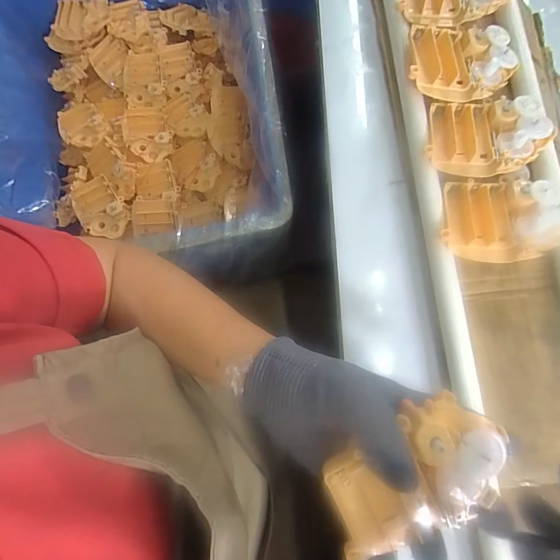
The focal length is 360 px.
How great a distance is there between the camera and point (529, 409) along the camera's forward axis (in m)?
0.285

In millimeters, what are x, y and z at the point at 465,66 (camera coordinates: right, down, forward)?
(165, -190, 305)

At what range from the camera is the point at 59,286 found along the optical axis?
243mm

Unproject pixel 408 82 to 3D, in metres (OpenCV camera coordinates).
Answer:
(0.111, -0.172, 0.301)

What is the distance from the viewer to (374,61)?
34.5 cm

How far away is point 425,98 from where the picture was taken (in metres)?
0.307

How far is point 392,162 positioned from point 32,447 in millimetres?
326

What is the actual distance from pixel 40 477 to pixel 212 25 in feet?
2.372

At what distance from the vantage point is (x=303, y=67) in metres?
0.687

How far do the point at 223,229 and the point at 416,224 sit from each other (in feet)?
0.655

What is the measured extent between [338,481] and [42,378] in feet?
0.510

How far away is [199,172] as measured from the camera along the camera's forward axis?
0.584 meters

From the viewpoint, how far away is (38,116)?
1.982 ft

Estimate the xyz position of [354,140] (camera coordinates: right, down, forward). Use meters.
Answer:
(0.072, -0.135, 0.339)

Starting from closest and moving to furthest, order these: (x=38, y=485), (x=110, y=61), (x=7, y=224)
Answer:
(x=38, y=485) < (x=7, y=224) < (x=110, y=61)

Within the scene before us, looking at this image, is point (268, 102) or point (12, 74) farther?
point (12, 74)

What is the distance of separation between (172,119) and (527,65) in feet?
1.650

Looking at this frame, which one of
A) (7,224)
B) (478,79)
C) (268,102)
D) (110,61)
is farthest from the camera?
(110,61)

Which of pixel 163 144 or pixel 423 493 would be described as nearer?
pixel 423 493

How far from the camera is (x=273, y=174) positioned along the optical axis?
1.343ft

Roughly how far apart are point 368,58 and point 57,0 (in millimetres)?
603

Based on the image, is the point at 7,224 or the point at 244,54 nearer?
the point at 7,224

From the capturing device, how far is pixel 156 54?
23.91 inches
